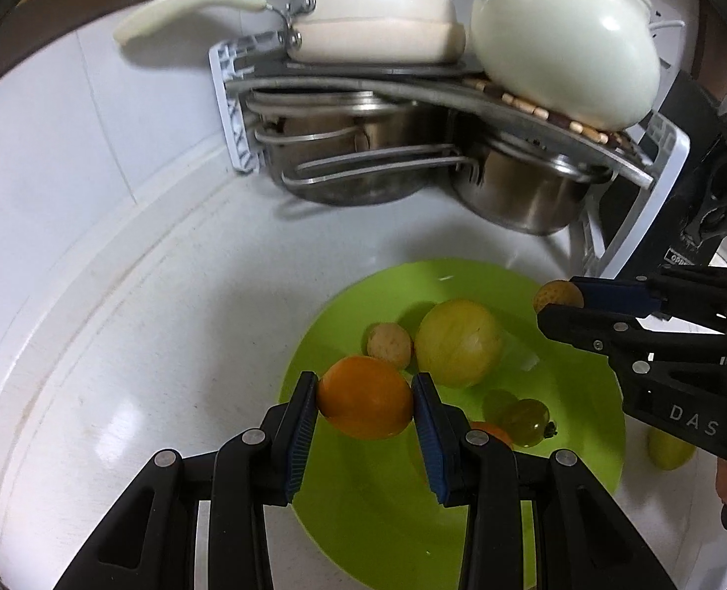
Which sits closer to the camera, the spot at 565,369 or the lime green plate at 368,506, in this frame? That would be the lime green plate at 368,506.
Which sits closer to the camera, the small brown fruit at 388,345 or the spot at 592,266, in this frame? That would be the small brown fruit at 388,345.
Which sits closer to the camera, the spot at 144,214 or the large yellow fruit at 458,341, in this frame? That would be the large yellow fruit at 458,341.
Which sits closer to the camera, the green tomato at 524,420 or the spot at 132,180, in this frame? That would be the green tomato at 524,420.
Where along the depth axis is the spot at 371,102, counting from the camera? That's 19.0 centimeters.
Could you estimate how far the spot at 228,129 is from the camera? 26.7 centimeters or so.
